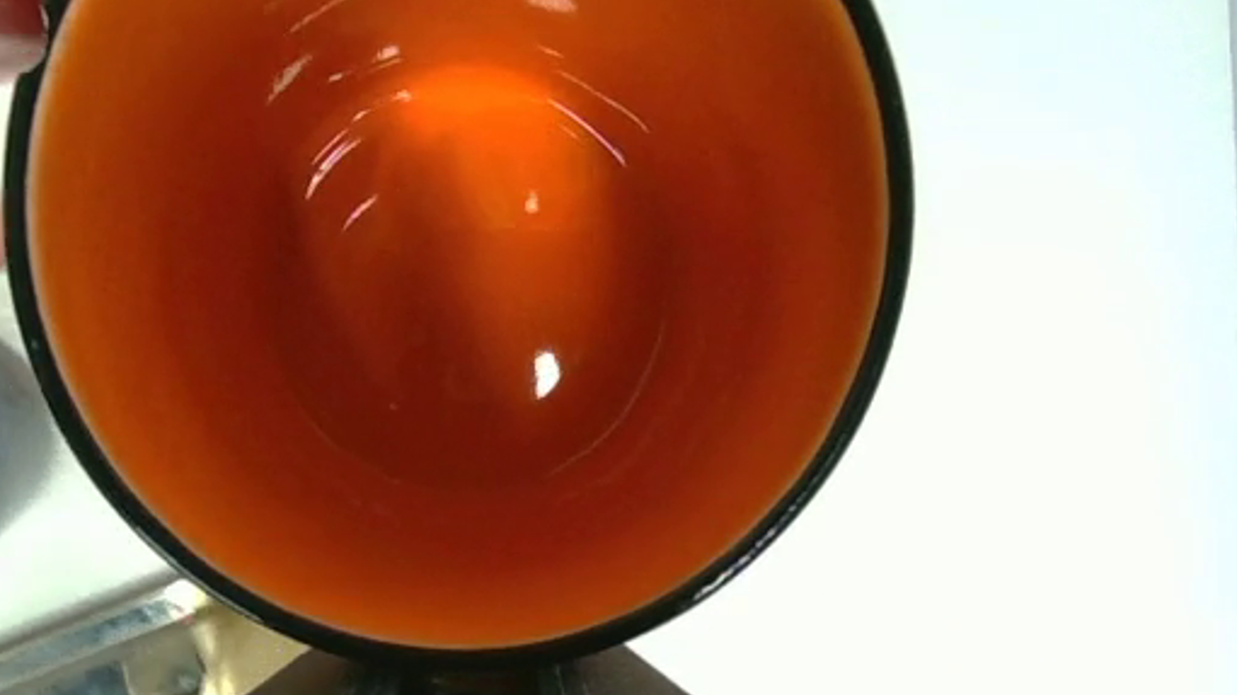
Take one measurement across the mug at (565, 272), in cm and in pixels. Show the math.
Real size: about 8.6 cm
Endpoints: (10, 272), (906, 272)
Size in the image = 906 - 10 = 896 px
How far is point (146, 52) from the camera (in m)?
0.099
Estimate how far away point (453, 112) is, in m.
0.137
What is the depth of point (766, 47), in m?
0.100
